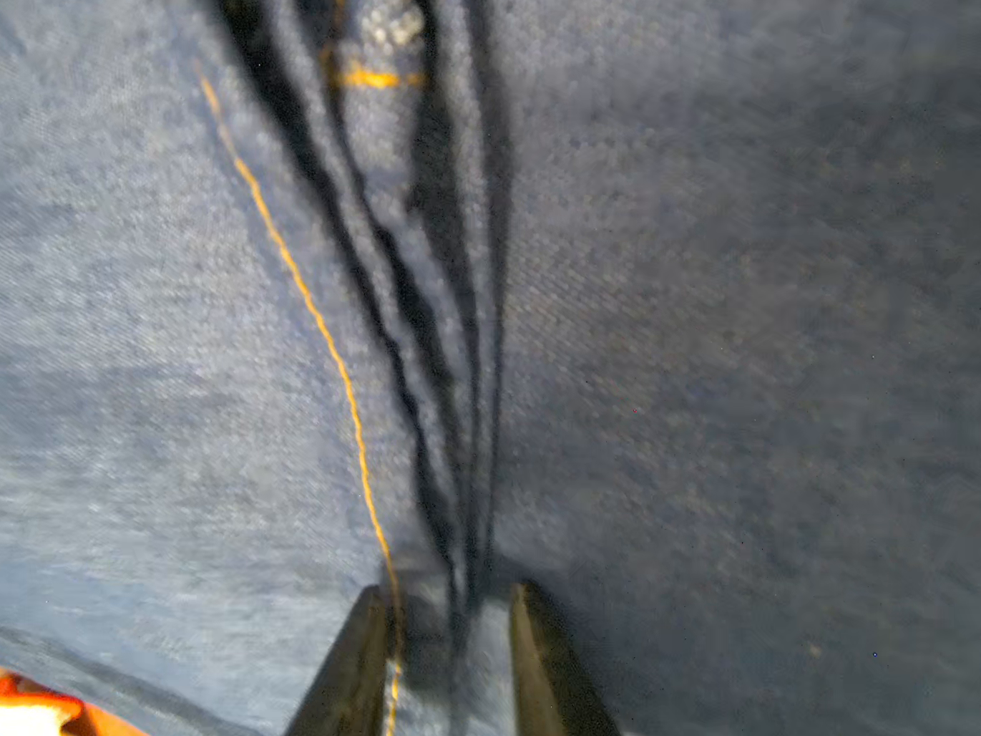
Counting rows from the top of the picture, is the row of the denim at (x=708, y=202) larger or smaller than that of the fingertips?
smaller
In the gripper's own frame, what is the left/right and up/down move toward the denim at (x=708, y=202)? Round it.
right 3 cm, up 7 cm
